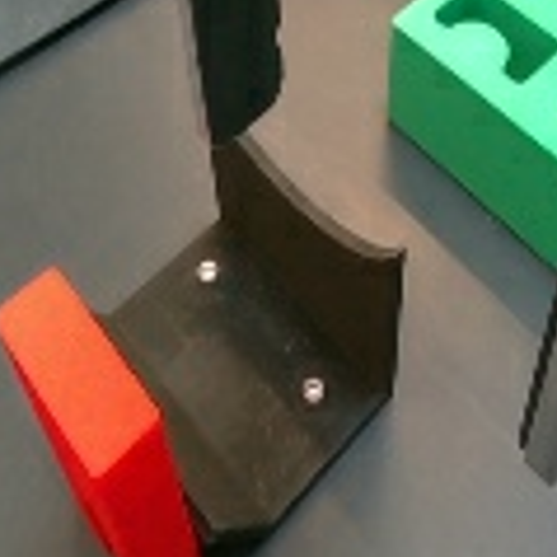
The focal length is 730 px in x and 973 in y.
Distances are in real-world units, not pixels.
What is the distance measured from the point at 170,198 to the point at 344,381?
0.442 feet

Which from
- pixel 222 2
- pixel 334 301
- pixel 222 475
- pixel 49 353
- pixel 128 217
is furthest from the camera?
pixel 128 217

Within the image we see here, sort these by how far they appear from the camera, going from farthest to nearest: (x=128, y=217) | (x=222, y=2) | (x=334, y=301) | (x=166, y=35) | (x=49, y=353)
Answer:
1. (x=166, y=35)
2. (x=128, y=217)
3. (x=334, y=301)
4. (x=49, y=353)
5. (x=222, y=2)

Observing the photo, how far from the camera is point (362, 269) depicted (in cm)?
30.0

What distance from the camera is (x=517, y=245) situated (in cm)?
37.8

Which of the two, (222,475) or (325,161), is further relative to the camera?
(325,161)

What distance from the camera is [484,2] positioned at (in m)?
0.416

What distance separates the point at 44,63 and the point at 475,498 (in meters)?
0.331

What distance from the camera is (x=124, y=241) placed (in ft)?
1.305

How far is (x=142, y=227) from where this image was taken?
40.2 centimetres

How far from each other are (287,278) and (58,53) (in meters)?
0.214

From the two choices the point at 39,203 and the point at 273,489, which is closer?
the point at 273,489

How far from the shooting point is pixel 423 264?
376 mm

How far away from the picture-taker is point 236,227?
380 millimetres

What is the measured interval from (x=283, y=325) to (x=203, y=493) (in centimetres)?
8.9

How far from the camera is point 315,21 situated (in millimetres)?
484

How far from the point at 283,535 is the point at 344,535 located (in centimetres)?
2.6

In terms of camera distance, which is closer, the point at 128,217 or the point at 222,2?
the point at 222,2

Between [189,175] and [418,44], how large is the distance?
13.5 cm

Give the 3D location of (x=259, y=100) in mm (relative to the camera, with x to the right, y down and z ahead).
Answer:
(-4, -29, 167)

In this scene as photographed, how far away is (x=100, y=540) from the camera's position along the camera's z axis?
12.21 inches

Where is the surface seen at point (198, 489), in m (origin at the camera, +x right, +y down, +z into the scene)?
(-0.031, 0.062, 0.283)

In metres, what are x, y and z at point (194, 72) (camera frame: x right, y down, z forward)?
(-0.017, -0.032, 0.159)
